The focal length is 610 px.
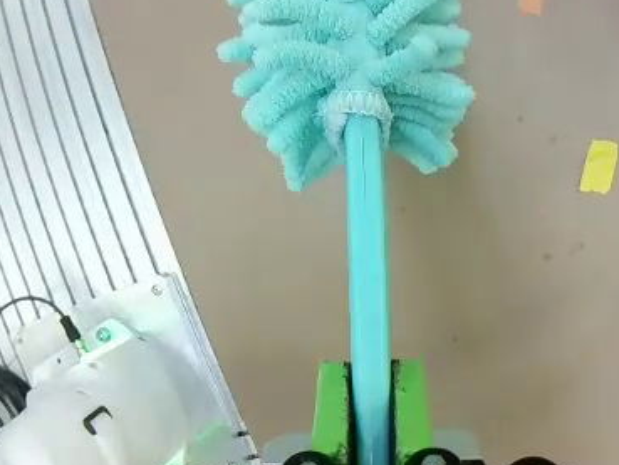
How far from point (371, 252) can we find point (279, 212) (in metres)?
0.314

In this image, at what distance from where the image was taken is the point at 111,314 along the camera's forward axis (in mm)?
654

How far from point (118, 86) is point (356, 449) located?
416mm

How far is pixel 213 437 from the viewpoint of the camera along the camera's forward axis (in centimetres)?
58.0

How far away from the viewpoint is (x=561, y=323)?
1.318 feet

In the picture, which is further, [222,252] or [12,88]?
[12,88]

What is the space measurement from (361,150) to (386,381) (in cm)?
5.6

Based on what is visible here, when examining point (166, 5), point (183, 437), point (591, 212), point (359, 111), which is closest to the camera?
point (359, 111)

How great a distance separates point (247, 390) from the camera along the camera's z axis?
490mm

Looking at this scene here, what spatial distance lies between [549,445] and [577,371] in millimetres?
63

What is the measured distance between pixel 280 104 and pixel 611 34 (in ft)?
1.001

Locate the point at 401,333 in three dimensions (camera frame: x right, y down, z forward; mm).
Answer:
(67, 74, 440)

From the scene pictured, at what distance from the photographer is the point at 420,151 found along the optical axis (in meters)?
0.172

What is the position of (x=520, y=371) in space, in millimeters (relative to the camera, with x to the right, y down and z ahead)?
(152, 101, 416)

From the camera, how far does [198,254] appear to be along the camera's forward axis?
48.0cm

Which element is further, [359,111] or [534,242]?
[534,242]

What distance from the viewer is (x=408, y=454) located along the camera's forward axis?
0.112 metres

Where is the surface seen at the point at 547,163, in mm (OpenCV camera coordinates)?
(159, -46, 388)

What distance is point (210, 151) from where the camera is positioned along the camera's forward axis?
0.466 metres

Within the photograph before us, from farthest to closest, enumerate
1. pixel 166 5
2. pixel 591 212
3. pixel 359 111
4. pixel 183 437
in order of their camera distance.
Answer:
1. pixel 183 437
2. pixel 166 5
3. pixel 591 212
4. pixel 359 111

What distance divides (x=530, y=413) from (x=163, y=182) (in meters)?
0.335

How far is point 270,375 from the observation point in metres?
0.480

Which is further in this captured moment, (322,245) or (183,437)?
(183,437)
